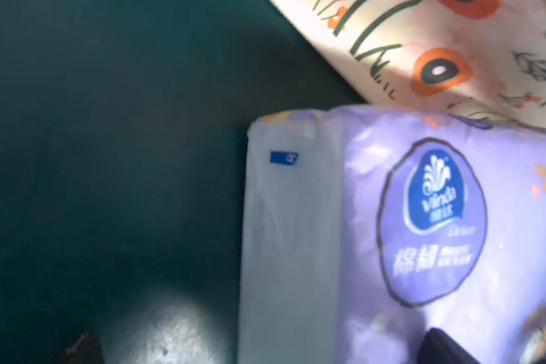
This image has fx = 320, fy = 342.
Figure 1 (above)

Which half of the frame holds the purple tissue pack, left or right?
Right.
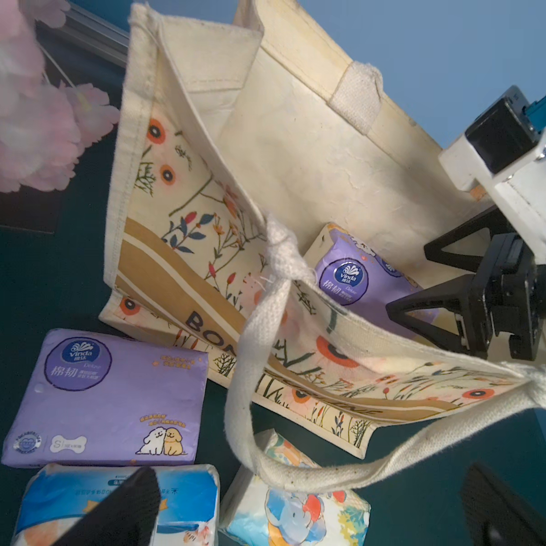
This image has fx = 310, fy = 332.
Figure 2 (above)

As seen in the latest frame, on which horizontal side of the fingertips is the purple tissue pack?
Left.
